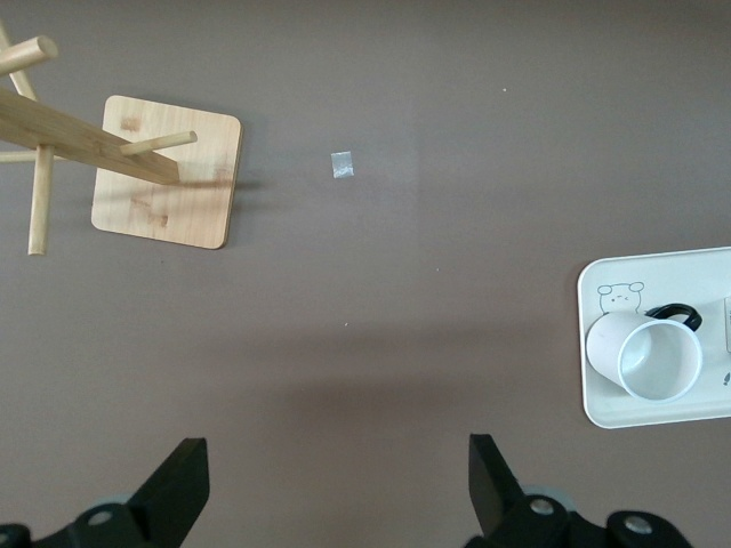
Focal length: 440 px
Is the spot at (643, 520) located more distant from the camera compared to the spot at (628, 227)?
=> No.
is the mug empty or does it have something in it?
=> The mug looks empty.
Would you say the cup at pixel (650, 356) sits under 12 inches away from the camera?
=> No.
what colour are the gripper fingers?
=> The gripper fingers are black.
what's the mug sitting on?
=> on the tray at the right
